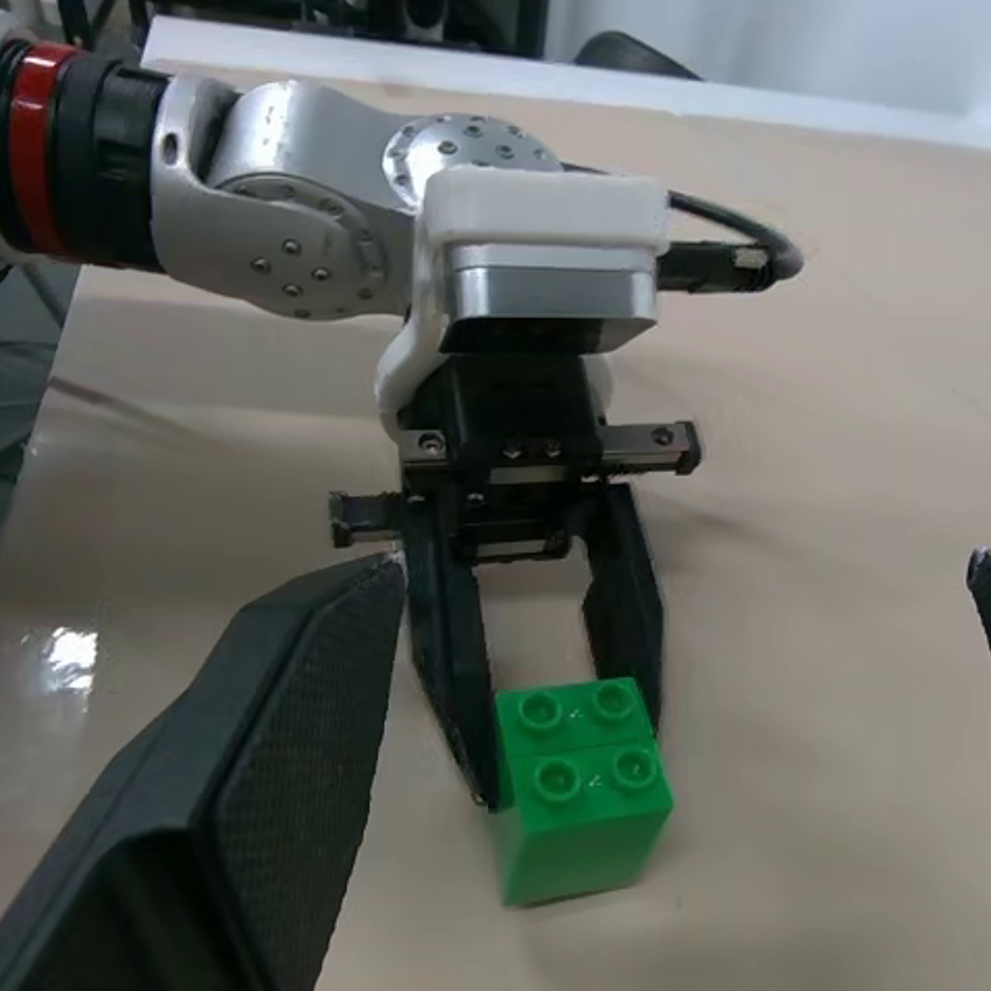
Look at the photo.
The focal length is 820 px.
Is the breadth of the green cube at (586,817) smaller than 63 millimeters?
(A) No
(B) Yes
B
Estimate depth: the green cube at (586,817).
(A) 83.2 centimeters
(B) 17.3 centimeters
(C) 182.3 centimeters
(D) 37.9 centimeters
B
